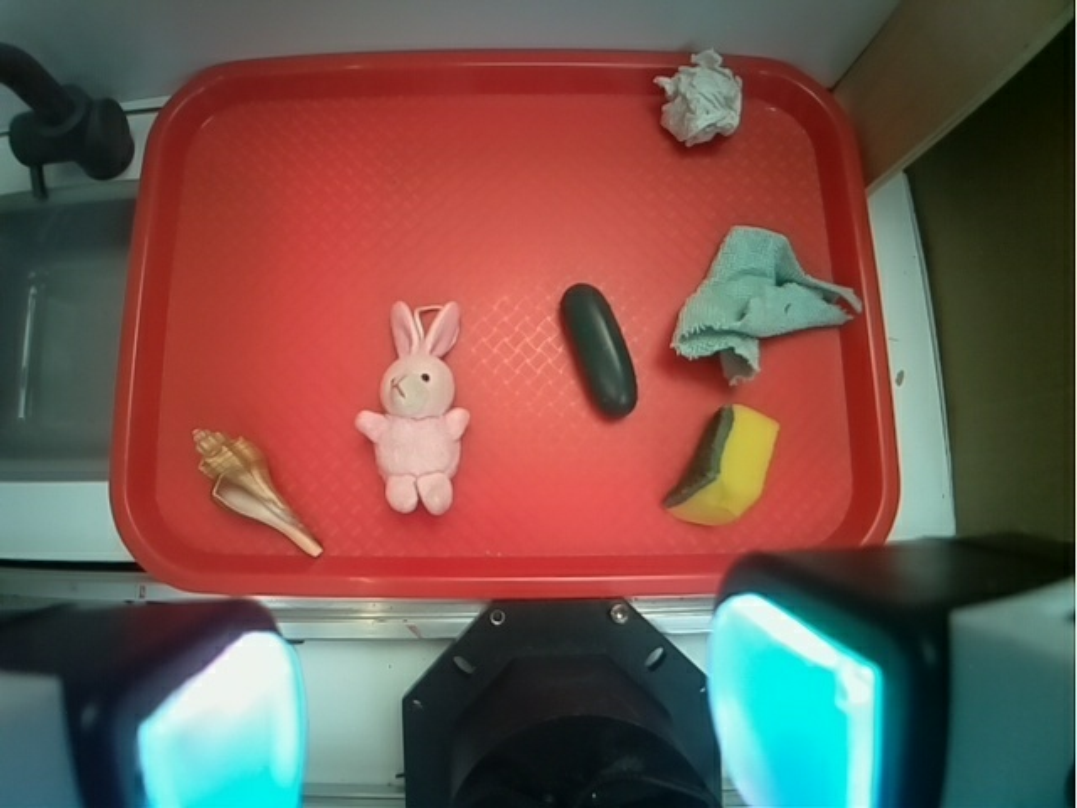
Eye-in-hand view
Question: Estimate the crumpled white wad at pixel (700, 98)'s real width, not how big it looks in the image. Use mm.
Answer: About 45 mm.

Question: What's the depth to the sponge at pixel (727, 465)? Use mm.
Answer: About 257 mm.

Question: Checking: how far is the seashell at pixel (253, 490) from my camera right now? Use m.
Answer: About 0.264 m.

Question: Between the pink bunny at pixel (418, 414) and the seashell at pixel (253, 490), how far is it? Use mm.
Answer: About 89 mm.

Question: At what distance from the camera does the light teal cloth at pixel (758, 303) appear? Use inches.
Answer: About 10.5 in.

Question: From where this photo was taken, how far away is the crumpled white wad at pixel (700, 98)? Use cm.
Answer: About 29.1 cm.

